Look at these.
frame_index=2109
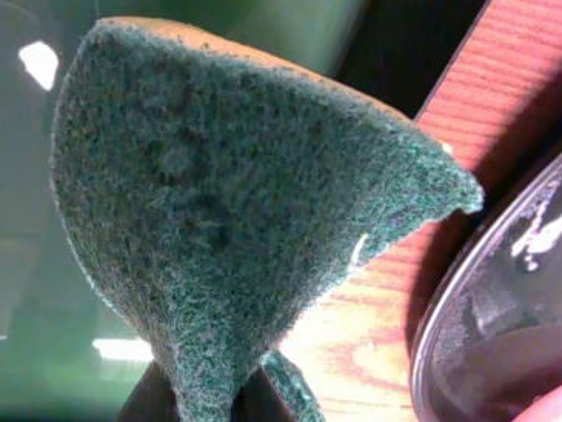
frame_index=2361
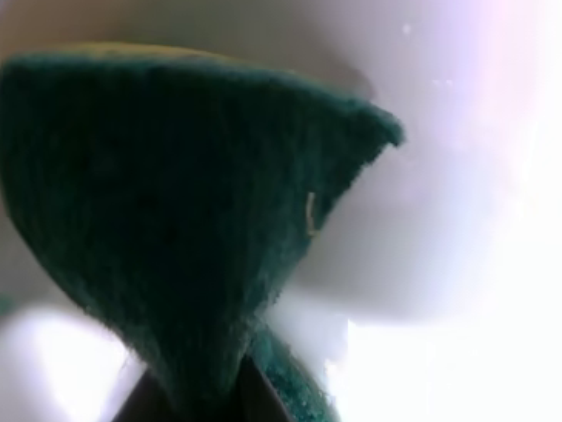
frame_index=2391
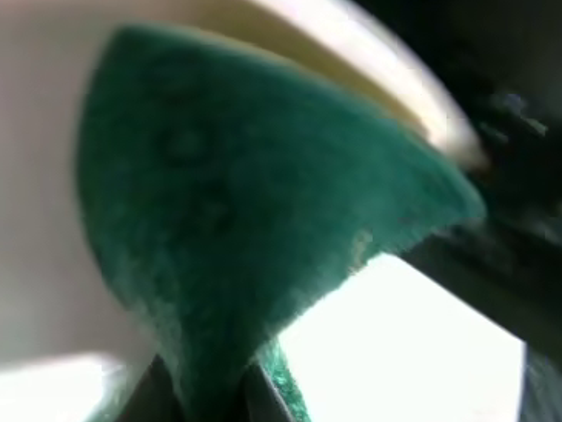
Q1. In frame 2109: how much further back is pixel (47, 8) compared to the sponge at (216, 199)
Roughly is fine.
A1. 43 mm

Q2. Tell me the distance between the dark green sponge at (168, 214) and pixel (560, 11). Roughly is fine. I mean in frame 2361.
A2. 76 mm

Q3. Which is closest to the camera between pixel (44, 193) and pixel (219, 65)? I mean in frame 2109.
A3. Pixel (219, 65)

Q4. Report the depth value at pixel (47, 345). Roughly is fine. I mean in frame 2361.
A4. 104 mm

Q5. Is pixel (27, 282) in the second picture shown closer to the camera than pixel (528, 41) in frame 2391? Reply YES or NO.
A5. YES

